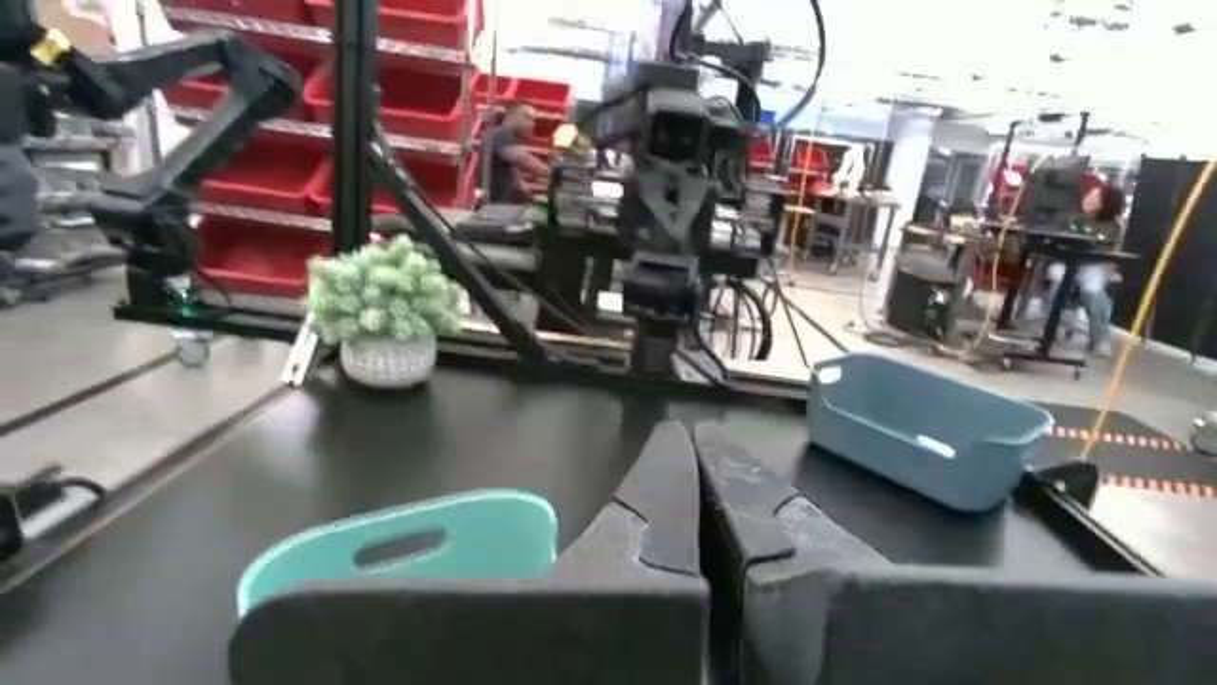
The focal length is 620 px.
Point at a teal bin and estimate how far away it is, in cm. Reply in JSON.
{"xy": [491, 526], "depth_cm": 33.6}
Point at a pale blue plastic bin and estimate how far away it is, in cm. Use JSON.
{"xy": [947, 421], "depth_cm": 66.4}
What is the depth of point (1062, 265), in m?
4.214
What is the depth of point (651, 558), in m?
0.062
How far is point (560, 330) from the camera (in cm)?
104.5
